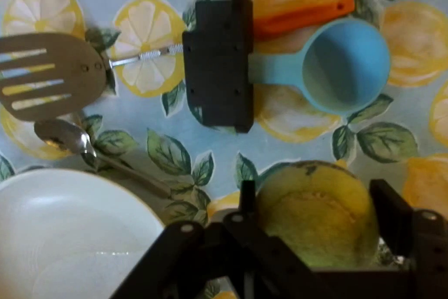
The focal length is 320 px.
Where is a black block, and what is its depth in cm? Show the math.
Pixel: (219, 65)
Endpoints: (184, 66), (248, 66)
Size in pixels = 248 - 184 = 64 px
Physical size ≈ 4.7 cm
Distance = focal length · physical size / size in pixels = 320 · 4.7 / 64 = 23.5 cm
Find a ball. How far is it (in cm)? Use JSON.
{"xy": [317, 222], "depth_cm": 13.8}
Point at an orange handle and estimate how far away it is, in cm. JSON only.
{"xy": [301, 17], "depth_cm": 26.0}
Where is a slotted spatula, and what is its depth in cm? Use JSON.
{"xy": [46, 74], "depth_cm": 27.1}
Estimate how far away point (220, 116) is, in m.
0.252
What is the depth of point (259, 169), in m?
0.304
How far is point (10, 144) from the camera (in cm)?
30.4
